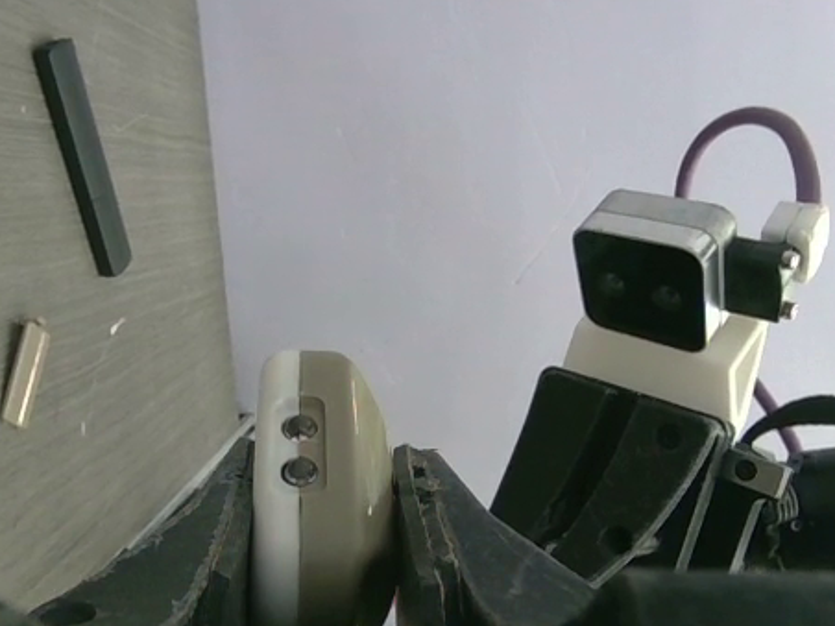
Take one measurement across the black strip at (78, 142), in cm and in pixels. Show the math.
True span ≈ 14.9 cm
Endpoints: (51, 43), (116, 274)
Apparent span = √((116 - 51)² + (274 - 43)²) = 240 px
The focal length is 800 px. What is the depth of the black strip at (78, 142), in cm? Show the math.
Distance from the camera = focal length × true span / apparent span = 800 × 14.9 / 240 = 49.7 cm
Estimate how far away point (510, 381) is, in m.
0.869
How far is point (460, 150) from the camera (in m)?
0.827
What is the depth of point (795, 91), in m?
0.789
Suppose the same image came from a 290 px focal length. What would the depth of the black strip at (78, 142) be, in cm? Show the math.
Distance from the camera = focal length × true span / apparent span = 290 × 14.9 / 240 = 18.0 cm
